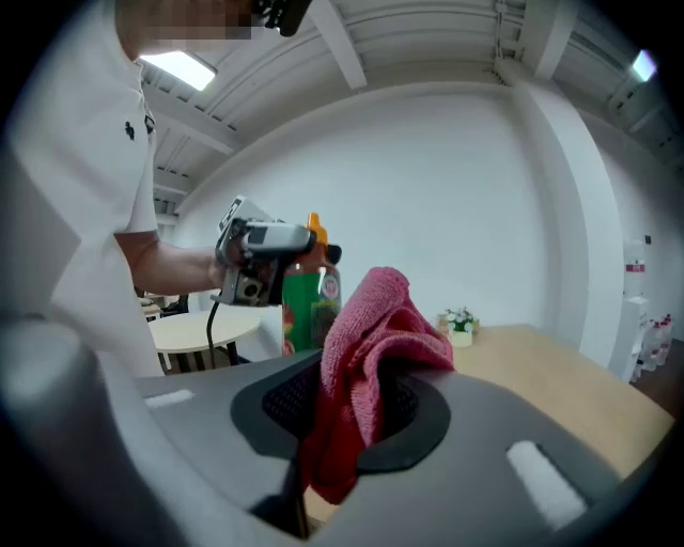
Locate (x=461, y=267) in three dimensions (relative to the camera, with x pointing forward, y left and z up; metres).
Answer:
(0.832, -0.697, 0.019)

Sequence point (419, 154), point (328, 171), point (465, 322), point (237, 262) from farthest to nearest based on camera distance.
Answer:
point (328, 171), point (419, 154), point (465, 322), point (237, 262)

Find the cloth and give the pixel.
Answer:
(367, 332)

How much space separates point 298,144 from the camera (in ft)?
4.212

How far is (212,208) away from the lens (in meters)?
1.833

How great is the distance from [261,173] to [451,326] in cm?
205.7

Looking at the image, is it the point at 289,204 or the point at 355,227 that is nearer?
the point at 355,227

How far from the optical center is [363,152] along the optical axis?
41.26 inches

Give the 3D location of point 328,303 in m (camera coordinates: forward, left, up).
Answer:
(0.125, 0.012, -0.026)

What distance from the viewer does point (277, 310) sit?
1358 mm

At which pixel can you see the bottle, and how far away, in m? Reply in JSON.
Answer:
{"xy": [310, 296], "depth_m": 0.121}

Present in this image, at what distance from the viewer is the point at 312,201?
3.993ft

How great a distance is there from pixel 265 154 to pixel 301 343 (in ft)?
6.792

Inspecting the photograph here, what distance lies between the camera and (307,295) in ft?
0.398

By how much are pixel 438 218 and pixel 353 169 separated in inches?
27.60

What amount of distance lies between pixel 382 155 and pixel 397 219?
50.6cm

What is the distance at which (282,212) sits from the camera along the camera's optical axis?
1.339 meters

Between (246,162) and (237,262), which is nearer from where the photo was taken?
(237,262)

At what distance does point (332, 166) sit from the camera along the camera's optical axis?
3.765 ft
